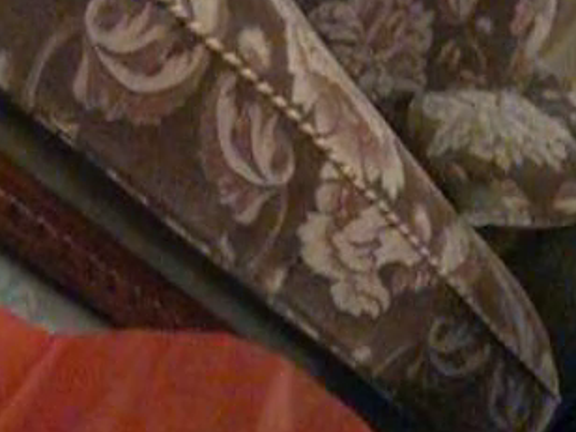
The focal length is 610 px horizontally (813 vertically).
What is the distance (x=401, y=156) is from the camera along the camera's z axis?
0.912 m

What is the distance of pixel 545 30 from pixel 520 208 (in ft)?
1.817

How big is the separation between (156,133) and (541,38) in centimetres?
124.5

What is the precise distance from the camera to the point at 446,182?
127.0 cm

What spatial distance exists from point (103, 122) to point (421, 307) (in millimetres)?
509

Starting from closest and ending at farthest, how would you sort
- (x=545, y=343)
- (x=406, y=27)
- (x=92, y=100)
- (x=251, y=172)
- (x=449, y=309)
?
(x=92, y=100), (x=251, y=172), (x=449, y=309), (x=545, y=343), (x=406, y=27)

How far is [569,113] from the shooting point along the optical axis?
63.15 inches

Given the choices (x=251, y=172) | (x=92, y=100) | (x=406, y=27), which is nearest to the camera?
(x=92, y=100)

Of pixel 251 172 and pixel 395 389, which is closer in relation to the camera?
pixel 251 172

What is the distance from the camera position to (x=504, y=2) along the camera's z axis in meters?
1.571

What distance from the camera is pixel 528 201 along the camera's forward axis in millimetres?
1249

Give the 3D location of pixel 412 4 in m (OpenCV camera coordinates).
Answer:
(0.264, -0.347, 1.428)

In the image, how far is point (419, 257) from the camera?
35.07 inches

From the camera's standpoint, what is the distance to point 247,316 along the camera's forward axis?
958 millimetres

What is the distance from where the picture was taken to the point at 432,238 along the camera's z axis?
91.3cm

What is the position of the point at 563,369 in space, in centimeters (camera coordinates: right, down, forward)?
(50.7, 21.8, 122.8)

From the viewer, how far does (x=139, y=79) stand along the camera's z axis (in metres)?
0.652

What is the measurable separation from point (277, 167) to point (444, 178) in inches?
24.07

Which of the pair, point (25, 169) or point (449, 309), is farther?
point (449, 309)

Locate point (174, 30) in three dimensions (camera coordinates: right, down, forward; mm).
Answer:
(-122, -148, 649)

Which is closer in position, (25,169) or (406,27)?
(25,169)

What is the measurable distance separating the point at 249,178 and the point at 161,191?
0.352 ft

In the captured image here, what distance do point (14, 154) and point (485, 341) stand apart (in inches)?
28.85
